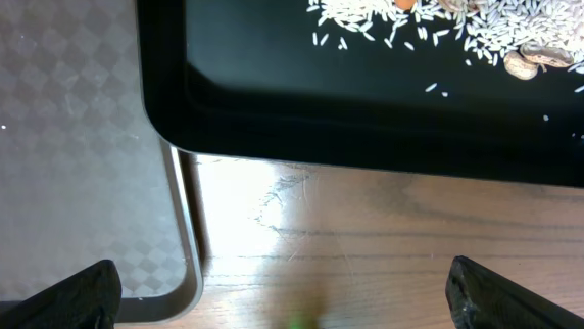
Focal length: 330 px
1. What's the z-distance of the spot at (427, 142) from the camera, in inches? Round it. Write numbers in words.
Eight inches
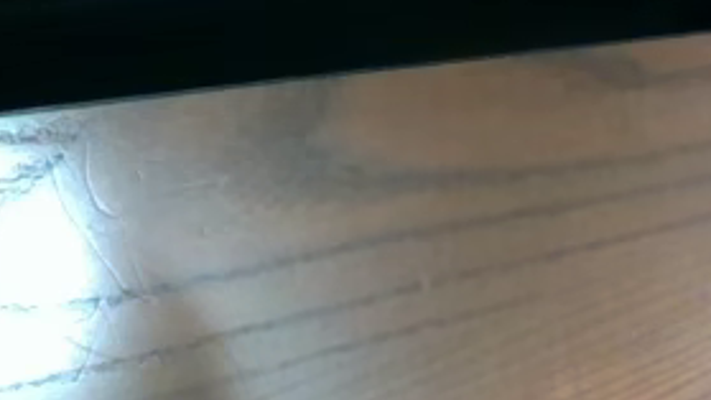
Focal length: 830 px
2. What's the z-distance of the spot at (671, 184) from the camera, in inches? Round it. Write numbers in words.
Eleven inches
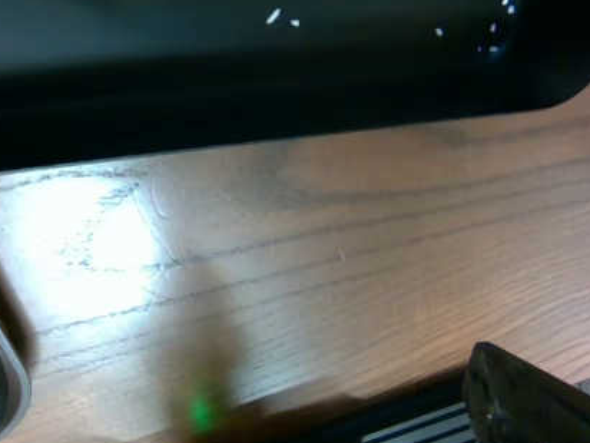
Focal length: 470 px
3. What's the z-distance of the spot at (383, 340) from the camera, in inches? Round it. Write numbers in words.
Twelve inches
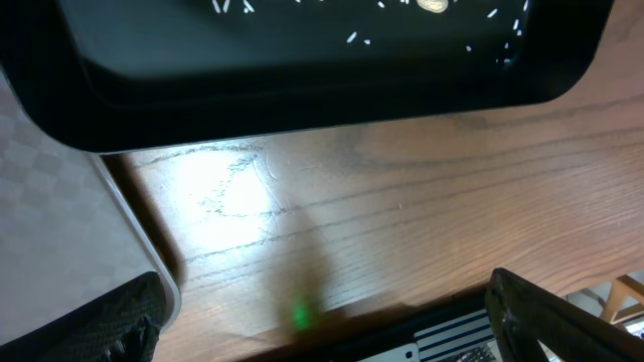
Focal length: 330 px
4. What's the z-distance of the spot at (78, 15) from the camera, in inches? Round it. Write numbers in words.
Six inches
